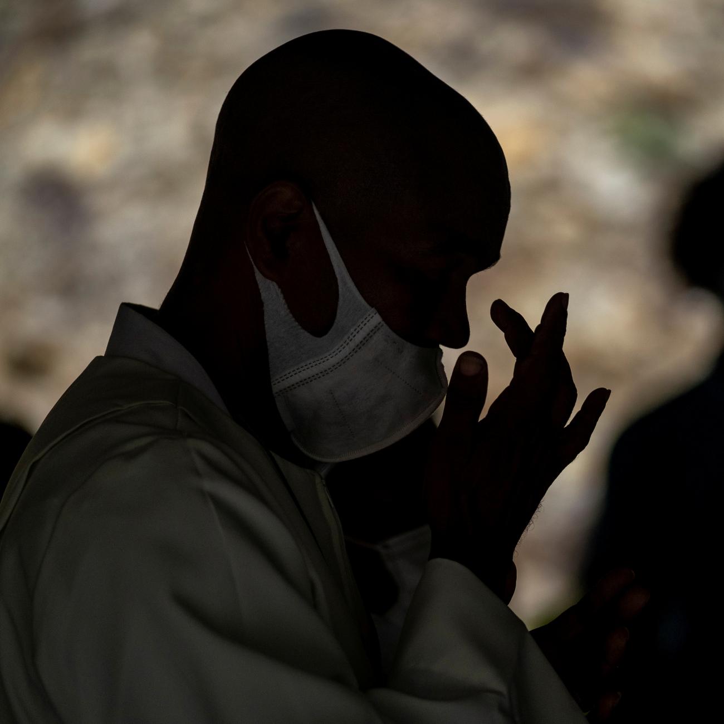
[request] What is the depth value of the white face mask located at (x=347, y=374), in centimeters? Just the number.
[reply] 102.8
